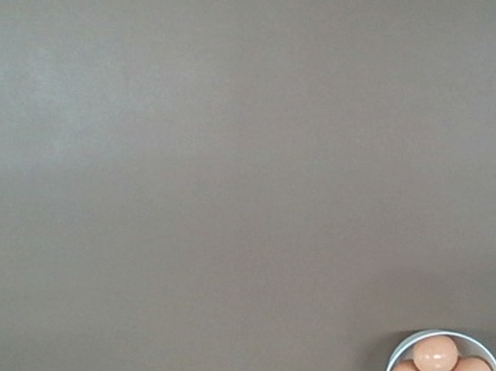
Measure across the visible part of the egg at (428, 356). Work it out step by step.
True size ≈ 4.2 cm
Opposite edges: (413, 356), (457, 356)
Size in pixels = 457 - 413 = 44 px
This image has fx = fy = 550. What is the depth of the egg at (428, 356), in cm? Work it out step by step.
Depth = focal length · true size / size in pixels = 550 · 4.2 / 44 = 52.5 cm
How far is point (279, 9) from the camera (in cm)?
55.1
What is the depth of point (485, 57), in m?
0.552
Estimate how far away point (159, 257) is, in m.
0.571
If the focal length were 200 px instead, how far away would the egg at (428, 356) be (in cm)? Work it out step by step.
Depth = focal length · true size / size in pixels = 200 · 4.2 / 44 = 19.1 cm
